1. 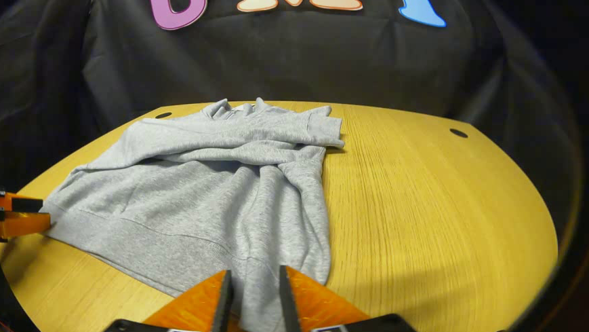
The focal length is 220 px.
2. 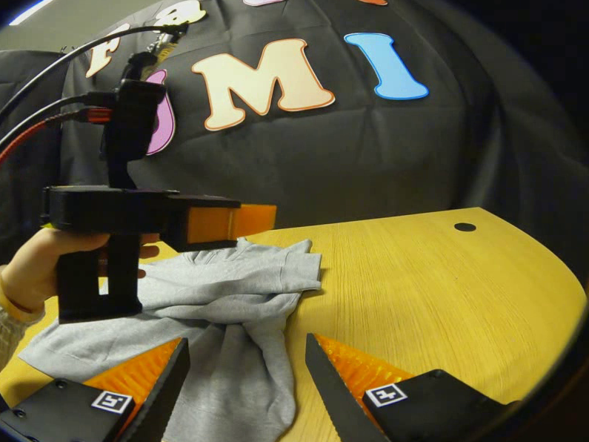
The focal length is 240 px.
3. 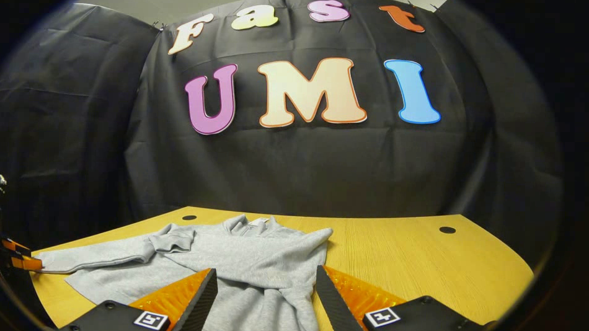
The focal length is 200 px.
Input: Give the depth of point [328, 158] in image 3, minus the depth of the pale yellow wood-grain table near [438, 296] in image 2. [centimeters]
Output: 38.3
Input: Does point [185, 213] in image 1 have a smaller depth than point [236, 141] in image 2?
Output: yes
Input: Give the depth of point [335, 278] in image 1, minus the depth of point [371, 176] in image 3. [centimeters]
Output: -45.6
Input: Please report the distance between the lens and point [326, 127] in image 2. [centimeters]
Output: 54.9
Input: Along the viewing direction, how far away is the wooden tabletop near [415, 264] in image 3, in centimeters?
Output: 27.6
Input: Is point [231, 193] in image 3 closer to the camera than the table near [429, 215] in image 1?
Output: no
